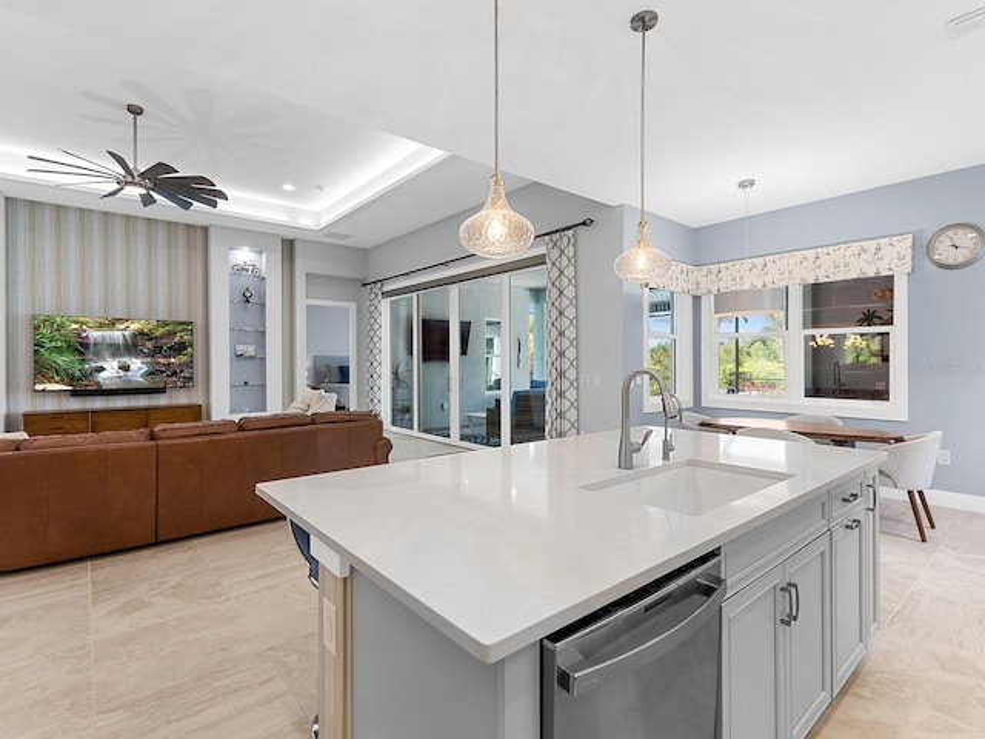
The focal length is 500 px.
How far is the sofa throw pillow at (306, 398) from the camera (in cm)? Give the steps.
Edge pixels: (288, 410), (325, 391)
True size ~ 41.2 cm
Size in pixels = sqrt((325 - 288)**2 + (410 - 391)**2) = 42 px
Depth = focal length * true size / size in pixels = 500 * 41.2 / 42 = 490.5 cm
